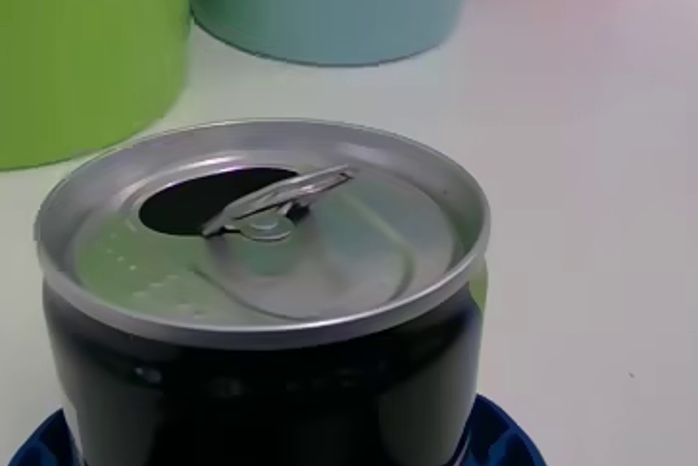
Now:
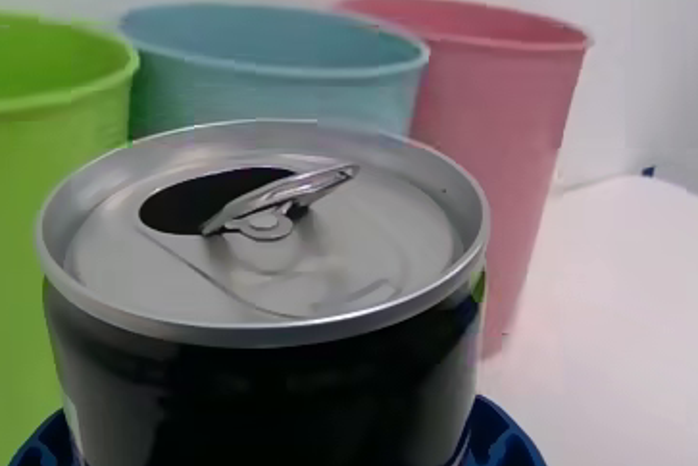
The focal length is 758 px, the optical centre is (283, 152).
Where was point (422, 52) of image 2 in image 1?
out of view
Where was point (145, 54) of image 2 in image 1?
out of view
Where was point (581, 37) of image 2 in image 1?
out of view
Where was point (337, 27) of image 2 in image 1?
out of view
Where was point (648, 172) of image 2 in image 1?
out of view
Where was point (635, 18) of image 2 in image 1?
out of view
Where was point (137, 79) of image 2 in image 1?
out of view
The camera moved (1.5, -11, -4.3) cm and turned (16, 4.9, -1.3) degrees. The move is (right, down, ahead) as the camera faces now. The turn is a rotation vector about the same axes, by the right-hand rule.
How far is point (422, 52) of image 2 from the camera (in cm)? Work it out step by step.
In image 1: out of view, so can't triangulate
Depth ~ 39.6 cm
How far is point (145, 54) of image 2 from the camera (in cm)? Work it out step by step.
In image 1: out of view, so can't triangulate
Depth ~ 34.5 cm
